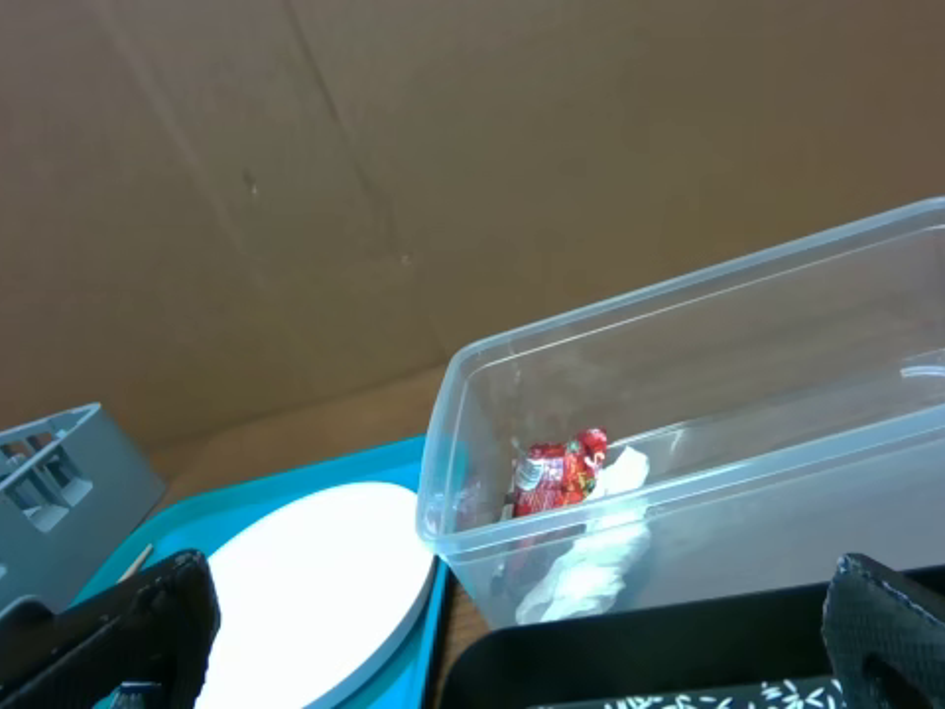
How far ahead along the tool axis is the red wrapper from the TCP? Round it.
26 centimetres

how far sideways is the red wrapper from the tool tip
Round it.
right 2 centimetres

